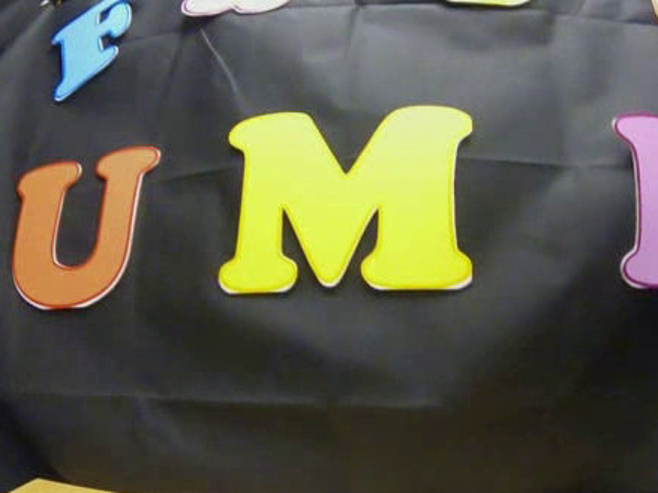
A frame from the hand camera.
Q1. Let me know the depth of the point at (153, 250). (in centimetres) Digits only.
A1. 71.5

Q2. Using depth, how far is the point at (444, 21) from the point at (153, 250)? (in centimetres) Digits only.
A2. 60.7

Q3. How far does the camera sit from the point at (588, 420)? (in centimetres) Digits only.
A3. 52.5

